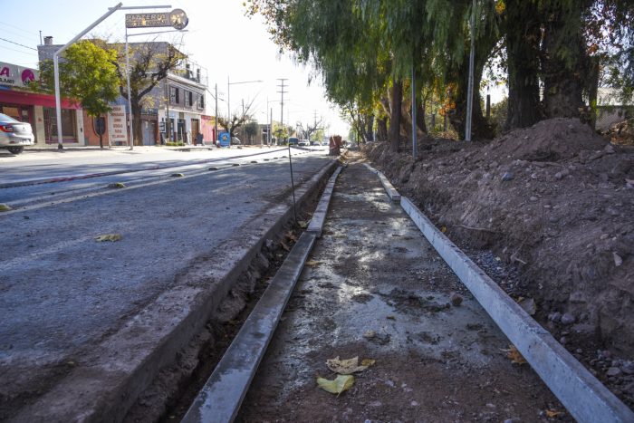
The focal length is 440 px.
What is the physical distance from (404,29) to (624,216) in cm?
573

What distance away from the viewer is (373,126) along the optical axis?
137ft

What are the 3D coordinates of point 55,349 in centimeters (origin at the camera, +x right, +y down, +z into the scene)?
(-108, 57, 181)

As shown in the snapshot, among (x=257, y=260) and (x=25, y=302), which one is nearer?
(x=25, y=302)

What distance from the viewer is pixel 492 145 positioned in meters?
6.51

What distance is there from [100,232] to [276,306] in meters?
2.09

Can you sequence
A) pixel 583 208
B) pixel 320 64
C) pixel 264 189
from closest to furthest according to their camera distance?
pixel 583 208
pixel 264 189
pixel 320 64

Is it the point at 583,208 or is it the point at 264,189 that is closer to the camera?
the point at 583,208

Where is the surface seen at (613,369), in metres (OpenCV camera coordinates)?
(1.37, 0.73, 2.02)

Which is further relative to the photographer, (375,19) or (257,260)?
(375,19)

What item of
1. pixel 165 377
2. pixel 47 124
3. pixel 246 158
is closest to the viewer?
pixel 165 377

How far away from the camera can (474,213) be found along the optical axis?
448 centimetres

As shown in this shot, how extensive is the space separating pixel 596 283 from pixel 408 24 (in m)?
6.07

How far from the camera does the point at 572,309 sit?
8.23ft

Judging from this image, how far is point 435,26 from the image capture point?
6992mm

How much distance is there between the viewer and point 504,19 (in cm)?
807

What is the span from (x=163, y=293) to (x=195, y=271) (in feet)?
1.34

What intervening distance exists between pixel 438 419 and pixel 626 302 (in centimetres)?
123

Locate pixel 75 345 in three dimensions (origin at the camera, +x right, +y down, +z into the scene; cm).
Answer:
(-102, 57, 185)

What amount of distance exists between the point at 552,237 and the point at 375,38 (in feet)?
21.9

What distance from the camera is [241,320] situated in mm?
2701

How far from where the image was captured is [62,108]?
29438mm

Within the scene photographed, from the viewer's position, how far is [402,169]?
9953 millimetres
